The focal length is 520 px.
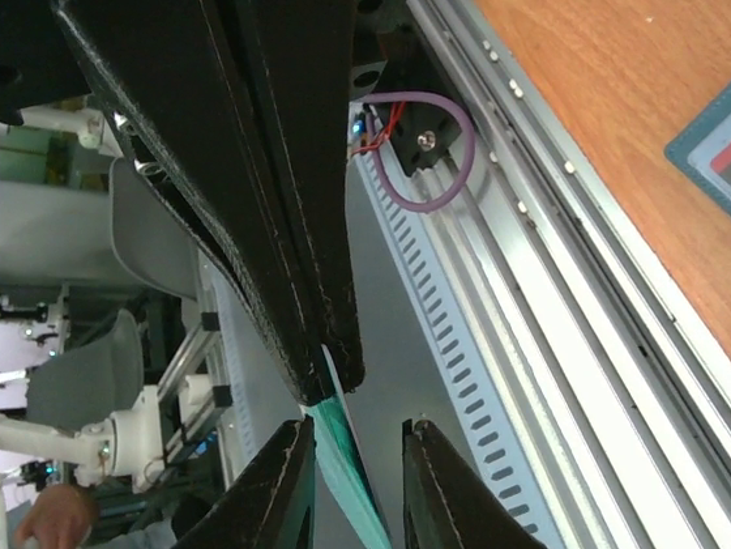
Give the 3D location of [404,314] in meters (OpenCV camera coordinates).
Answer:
(0.030, 0.031, 0.411)

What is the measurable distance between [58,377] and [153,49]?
1.889 meters

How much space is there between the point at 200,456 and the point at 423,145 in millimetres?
668

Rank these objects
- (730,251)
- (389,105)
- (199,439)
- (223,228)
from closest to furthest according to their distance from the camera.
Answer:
(223,228), (730,251), (389,105), (199,439)

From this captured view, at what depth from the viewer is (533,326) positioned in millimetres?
315

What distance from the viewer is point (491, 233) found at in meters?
0.348

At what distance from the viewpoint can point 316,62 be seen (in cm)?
8.4

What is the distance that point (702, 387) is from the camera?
24.0cm

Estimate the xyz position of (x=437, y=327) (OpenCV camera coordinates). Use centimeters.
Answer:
(5.3, 3.8, 37.8)

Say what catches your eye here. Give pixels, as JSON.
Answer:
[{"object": "teal card", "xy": [349, 497]}]

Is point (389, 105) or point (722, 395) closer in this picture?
point (722, 395)

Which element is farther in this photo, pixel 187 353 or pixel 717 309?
pixel 187 353

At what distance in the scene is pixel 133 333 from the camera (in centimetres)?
154.6

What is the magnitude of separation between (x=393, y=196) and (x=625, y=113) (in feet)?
0.569

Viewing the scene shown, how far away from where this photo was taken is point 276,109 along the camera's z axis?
0.082 m

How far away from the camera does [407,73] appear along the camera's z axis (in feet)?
1.312

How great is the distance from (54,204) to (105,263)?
0.497 metres

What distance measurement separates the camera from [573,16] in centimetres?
29.8
